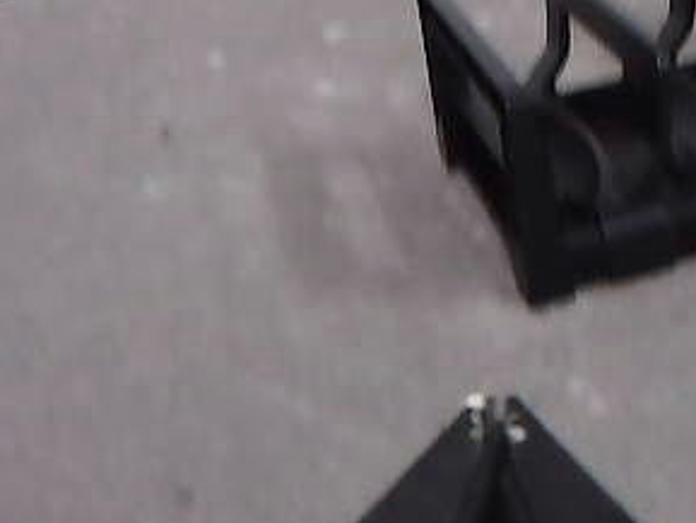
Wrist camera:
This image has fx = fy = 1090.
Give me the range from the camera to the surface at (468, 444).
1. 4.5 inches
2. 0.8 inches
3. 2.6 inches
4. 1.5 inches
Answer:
1
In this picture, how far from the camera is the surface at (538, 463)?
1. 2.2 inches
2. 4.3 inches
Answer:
2
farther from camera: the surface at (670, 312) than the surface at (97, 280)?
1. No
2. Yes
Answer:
1
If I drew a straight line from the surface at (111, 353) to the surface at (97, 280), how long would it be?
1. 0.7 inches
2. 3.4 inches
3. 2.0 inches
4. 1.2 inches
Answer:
3
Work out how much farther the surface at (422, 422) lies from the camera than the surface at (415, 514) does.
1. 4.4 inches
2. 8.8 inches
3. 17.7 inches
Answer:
2
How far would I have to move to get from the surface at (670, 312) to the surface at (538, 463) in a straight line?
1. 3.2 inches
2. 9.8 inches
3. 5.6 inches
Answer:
2
